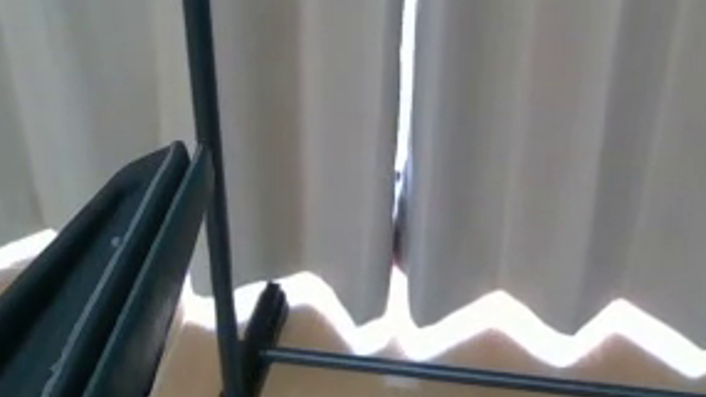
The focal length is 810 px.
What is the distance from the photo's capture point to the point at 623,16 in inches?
30.29

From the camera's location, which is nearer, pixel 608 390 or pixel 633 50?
pixel 633 50

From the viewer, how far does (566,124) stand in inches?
34.04

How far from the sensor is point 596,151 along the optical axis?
33.86 inches

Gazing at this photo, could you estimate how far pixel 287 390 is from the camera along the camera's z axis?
3.201 feet

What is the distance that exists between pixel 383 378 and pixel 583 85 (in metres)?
0.427

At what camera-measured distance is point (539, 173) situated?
921 mm

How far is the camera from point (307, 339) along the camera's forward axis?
105.2 centimetres

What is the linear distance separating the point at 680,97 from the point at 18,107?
2.525 feet

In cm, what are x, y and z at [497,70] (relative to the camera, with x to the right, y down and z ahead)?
(15.7, -13.9, 86.0)

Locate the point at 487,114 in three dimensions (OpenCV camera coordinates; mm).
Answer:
(152, -94, 889)

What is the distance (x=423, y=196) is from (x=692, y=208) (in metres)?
0.313

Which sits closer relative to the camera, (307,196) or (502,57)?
(502,57)

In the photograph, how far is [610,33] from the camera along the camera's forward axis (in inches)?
30.74

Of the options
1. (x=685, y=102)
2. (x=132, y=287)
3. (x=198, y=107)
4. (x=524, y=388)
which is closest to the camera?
(x=132, y=287)

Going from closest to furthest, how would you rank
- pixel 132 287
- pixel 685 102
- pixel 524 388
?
pixel 132 287 → pixel 685 102 → pixel 524 388

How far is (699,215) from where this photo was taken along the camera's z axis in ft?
2.957

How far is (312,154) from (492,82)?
0.241 metres

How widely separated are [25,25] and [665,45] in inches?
27.07

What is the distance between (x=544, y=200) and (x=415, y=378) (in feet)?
0.879

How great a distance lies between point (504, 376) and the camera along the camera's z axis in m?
0.973

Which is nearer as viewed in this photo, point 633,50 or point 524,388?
point 633,50

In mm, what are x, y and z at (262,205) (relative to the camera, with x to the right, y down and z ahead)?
(-108, 8, 1023)
